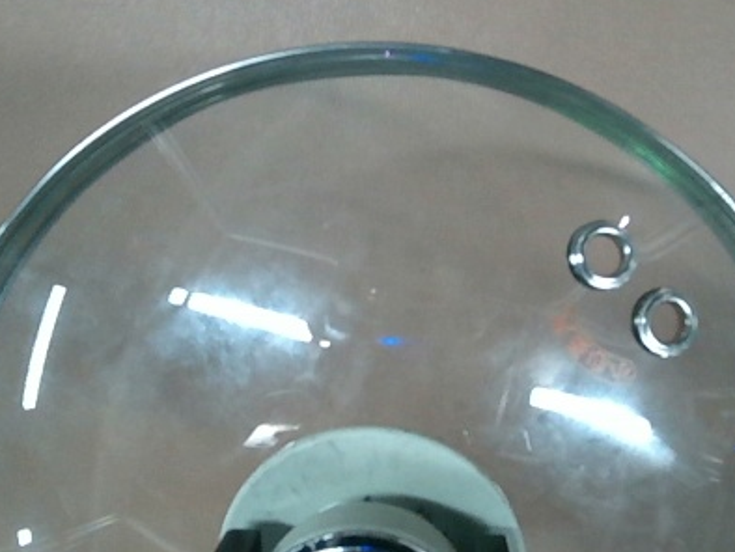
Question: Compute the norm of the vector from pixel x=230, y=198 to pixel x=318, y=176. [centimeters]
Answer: 2.8

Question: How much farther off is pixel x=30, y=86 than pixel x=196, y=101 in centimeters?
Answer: 14.2

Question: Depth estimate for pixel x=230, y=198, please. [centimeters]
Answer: 22.5

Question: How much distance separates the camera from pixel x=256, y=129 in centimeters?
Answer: 22.3

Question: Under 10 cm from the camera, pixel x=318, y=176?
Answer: no

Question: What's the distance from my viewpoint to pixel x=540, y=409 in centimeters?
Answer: 22.8

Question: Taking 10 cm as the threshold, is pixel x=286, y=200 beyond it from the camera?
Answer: yes

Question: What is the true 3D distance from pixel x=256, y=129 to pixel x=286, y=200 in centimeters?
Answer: 2.3

